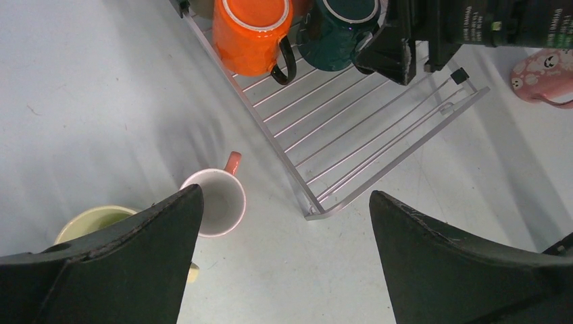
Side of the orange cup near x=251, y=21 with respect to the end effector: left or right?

left

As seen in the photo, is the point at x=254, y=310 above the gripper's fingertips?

no

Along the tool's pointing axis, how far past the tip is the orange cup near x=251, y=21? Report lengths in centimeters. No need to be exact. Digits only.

22

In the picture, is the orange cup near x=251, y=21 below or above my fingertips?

above

